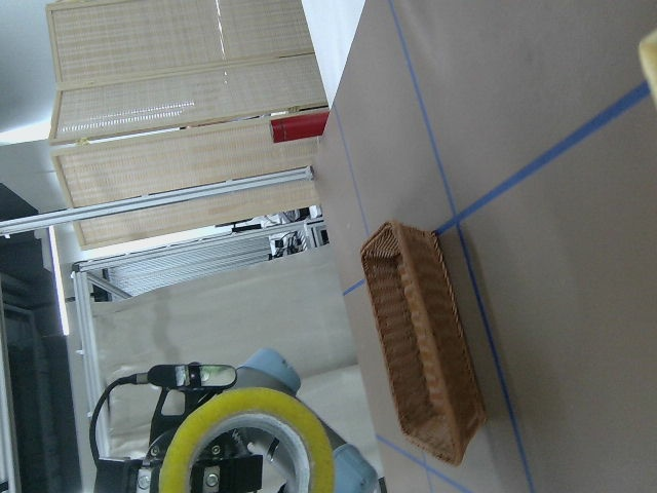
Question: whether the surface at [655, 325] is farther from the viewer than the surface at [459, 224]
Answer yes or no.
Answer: no

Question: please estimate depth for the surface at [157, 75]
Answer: about 177.0cm

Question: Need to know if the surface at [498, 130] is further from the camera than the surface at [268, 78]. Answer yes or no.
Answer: no

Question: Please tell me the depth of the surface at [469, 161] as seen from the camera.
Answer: about 52.8cm

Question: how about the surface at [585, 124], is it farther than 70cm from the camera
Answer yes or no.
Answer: no

